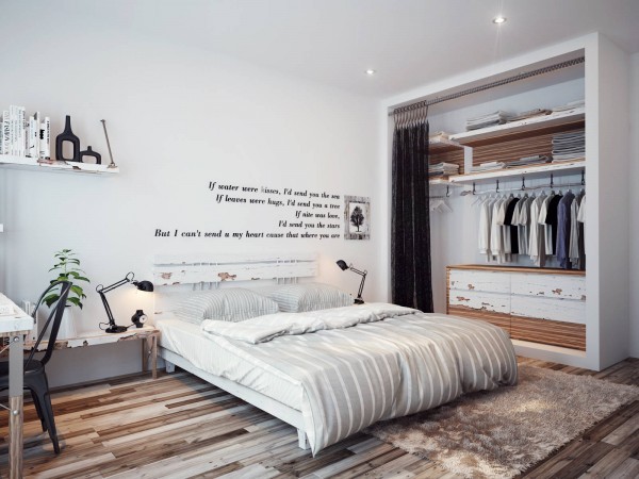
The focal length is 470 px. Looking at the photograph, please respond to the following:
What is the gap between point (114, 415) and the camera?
9.43 ft

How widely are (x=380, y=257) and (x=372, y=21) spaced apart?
274 centimetres

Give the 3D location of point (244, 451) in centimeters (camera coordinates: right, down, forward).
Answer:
(-38, 107, 238)

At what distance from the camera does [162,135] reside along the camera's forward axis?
389cm

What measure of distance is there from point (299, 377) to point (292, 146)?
295 cm

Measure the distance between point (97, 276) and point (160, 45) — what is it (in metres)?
1.94

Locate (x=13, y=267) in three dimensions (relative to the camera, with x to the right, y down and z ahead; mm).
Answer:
(-2086, 192, 3211)

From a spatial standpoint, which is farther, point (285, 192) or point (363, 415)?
point (285, 192)

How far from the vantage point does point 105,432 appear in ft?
8.57

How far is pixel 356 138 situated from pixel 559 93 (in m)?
2.13

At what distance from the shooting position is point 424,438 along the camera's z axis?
251 cm

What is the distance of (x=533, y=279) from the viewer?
4406 mm

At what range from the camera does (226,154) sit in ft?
14.0

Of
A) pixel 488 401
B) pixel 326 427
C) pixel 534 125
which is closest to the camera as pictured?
pixel 326 427

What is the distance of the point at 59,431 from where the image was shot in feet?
8.63

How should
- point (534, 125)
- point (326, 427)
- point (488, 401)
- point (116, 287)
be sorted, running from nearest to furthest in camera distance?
point (326, 427)
point (488, 401)
point (116, 287)
point (534, 125)

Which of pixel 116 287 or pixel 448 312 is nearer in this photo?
pixel 116 287

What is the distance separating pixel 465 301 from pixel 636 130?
87.5 inches

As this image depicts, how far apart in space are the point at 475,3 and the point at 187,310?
3094 millimetres

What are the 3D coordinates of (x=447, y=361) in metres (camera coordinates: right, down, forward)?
(0.77, 0.73, 2.81)

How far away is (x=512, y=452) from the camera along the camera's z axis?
2.32m

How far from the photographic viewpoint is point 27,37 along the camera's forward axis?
3271 millimetres

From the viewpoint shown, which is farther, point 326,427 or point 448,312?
point 448,312
